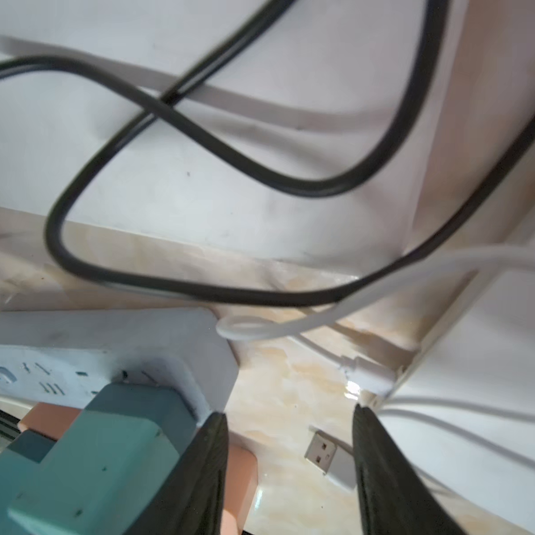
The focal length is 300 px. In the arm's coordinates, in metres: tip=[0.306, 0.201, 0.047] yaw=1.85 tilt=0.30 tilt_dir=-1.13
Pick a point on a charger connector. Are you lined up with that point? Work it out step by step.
Charger connector: at (368, 378)
Going straight down, the gripper lands at: (315, 347)
Offset right in the picture ~ 0.022 m
Offset up in the picture ~ 0.001 m
Picture right, in the arm's axes = (cos(yaw), sin(yaw)) = (cos(1.85), sin(1.85)) = (-0.276, 0.961)
Picture up, in the arm's axes = (-sin(yaw), cos(yaw)) = (-0.961, -0.276)
Move = offset right * picture right + offset up * picture up = 0.022 * (-0.276, 0.961) + 0.001 * (-0.961, -0.276) = (-0.007, 0.021) m
Target = tip + move = (0.306, 0.201) + (-0.007, 0.021) = (0.299, 0.222) m
Distance to move = sqrt((-0.007)**2 + 0.021**2) = 0.022 m
Lined up (within 0.02 m)? 0.022 >= 0.02, so no
